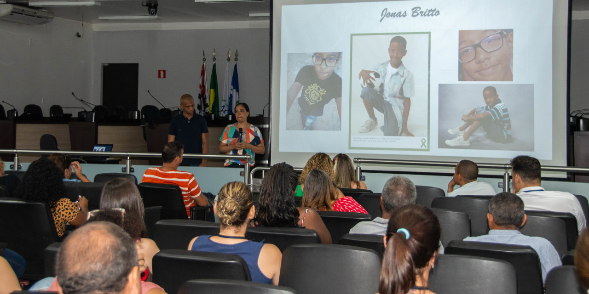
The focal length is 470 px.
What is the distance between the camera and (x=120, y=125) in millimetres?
8109

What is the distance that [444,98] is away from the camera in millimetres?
5156

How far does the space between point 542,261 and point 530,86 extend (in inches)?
126

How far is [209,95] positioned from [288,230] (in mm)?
9074

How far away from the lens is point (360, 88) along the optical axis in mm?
5402

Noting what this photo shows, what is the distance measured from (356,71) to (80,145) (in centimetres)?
518

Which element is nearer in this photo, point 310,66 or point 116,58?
point 310,66

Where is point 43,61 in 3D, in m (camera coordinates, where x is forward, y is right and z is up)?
(10.71, -5.71, 1.96)

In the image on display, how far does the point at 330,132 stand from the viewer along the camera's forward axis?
5.52m

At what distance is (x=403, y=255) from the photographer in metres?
1.33

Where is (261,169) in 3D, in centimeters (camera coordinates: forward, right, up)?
(492, -34, -23)

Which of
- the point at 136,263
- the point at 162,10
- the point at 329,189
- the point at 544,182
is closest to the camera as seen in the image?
the point at 136,263

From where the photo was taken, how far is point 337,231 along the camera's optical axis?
275 cm

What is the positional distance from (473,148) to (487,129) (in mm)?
246

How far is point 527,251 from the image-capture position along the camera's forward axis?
76.2 inches

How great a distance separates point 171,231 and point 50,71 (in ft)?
33.1

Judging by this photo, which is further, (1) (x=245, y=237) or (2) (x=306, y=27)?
(2) (x=306, y=27)

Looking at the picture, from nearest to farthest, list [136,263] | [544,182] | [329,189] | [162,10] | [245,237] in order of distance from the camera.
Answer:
[136,263] → [245,237] → [329,189] → [544,182] → [162,10]

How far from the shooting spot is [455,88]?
512cm

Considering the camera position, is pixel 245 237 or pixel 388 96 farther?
pixel 388 96

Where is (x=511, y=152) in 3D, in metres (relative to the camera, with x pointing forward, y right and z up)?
(4.97, 2.30, -0.06)

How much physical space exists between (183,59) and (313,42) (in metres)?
6.62

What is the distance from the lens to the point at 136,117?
8.65 m
